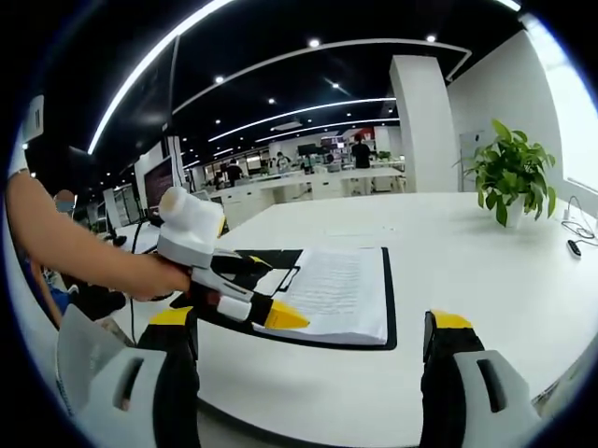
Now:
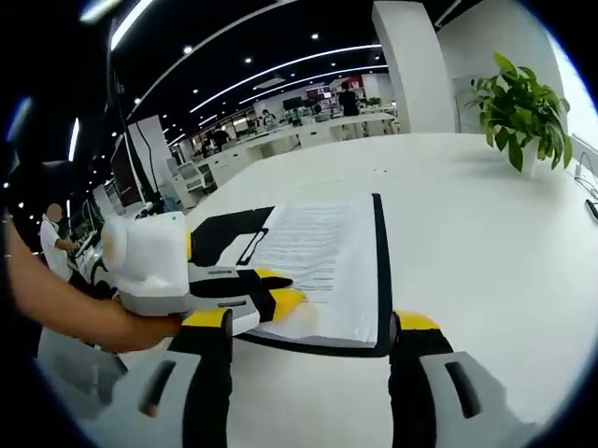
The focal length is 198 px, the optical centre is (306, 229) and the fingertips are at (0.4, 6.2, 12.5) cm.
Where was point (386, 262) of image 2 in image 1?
[391, 296]
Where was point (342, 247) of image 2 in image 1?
[360, 284]
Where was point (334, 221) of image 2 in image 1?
[352, 265]
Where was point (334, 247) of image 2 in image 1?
[354, 284]
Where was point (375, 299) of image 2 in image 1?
[384, 317]
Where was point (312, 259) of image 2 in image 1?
[338, 291]
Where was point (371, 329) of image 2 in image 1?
[383, 332]
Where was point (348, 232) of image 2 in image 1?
[363, 274]
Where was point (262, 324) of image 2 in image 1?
[298, 328]
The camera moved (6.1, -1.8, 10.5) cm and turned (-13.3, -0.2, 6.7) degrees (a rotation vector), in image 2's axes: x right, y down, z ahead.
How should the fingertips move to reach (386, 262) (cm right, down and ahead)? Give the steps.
Same point in image 1: (391, 296)
Lens distortion: too large to triangulate
Depth by eye ~ 23.3 cm
Right of the camera ~ 10.0 cm
Down from the camera ~ 4.2 cm
From the fingertips = (right, down, depth) - fingertips = (10.0, 4.2, 23.3) - (0.4, 6.2, 12.5) = (9.6, -2.0, 10.8) cm
Between the fingers? no
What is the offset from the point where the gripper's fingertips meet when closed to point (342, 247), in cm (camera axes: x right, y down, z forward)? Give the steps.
Same point in image 1: (360, 284)
Lens distortion: too large to triangulate
Depth by eye ~ 26.3 cm
Right of the camera = (x - centre x) * depth / focal length = (342 - 306) * 26.3 / 198 = 4.8 cm
Down from the camera = (y - centre y) * depth / focal length = (247 - 229) * 26.3 / 198 = 2.4 cm
From the fingertips = (right, down, depth) - fingertips = (4.8, 2.4, 26.3) - (0.4, 6.2, 12.5) = (4.4, -3.8, 13.8) cm
Between the fingers? no
